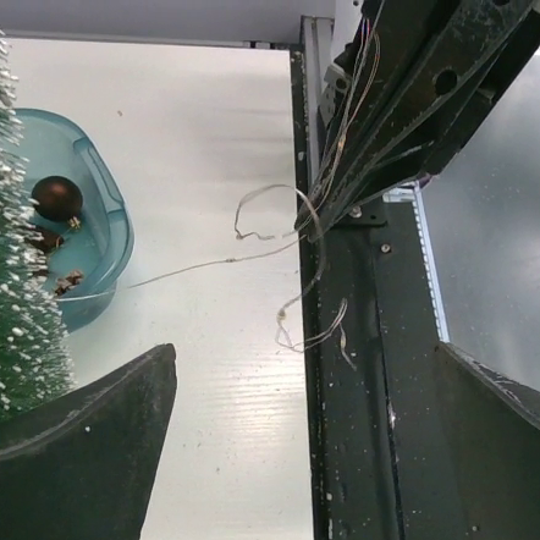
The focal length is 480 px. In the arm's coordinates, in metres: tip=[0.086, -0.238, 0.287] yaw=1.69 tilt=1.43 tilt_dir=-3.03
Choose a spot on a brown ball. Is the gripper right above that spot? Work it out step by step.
Brown ball: at (58, 198)
Where the gripper would land: (282, 498)
Error right in the image: about -0.234 m
Error up in the image: about 0.273 m
Image right, in the arm's axes = (cos(yaw), sin(yaw)) = (cos(1.69), sin(1.69)) = (-0.119, 0.993)
Image up, in the arm's axes = (-sin(yaw), cos(yaw)) = (-0.993, -0.119)
Move = error right * image right + error up * image up = -0.234 * (-0.119, 0.993) + 0.273 * (-0.993, -0.119) = (-0.243, -0.265) m
Target = tip + move = (0.086, -0.238) + (-0.243, -0.265) = (-0.157, -0.503) m
Distance to move = sqrt((-0.243)^2 + (-0.265)^2) = 0.360 m
Lined up (within 0.02 m)? 0.360 >= 0.02, so no
